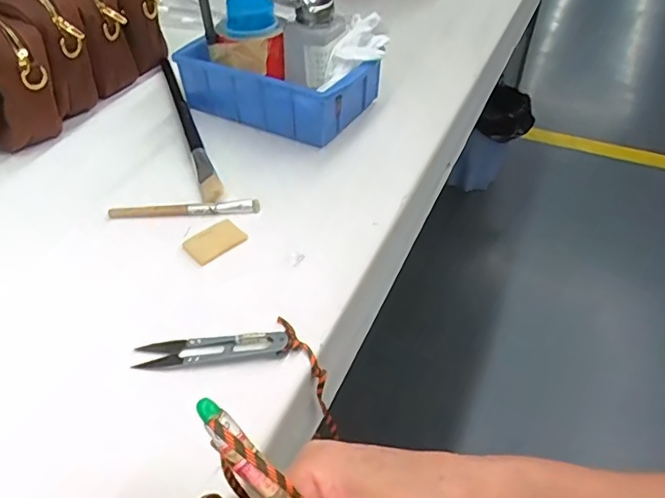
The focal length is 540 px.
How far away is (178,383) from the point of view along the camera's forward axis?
1.172ft

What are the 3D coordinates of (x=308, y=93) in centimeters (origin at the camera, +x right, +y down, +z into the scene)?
(-2.3, -14.9, 51.9)

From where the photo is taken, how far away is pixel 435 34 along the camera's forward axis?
0.783 m

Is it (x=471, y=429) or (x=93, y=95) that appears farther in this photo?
(x=471, y=429)

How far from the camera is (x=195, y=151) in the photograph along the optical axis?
1.744 feet

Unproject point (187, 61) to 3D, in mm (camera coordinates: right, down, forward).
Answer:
(-159, -205, 594)

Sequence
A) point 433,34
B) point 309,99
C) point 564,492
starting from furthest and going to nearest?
point 433,34 > point 309,99 > point 564,492

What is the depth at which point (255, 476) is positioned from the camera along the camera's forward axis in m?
0.238

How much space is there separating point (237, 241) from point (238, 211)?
4.0 centimetres

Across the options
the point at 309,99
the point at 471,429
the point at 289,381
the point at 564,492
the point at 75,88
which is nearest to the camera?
the point at 564,492

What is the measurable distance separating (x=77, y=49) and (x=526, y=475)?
556mm

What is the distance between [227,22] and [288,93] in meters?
0.151

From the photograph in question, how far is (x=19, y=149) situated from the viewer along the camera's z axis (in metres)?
0.564

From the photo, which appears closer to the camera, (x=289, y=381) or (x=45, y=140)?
(x=289, y=381)

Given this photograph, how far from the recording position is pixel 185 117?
23.24 inches

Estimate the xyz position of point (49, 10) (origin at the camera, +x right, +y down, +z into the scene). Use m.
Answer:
(-0.281, -0.237, 0.539)

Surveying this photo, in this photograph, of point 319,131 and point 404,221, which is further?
point 404,221

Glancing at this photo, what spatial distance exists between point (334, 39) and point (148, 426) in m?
0.430

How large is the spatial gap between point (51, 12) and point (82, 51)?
46mm

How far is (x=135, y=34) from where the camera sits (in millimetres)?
652

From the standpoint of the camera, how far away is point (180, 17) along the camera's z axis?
0.857 metres

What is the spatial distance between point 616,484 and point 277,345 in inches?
8.31

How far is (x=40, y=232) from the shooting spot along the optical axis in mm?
515
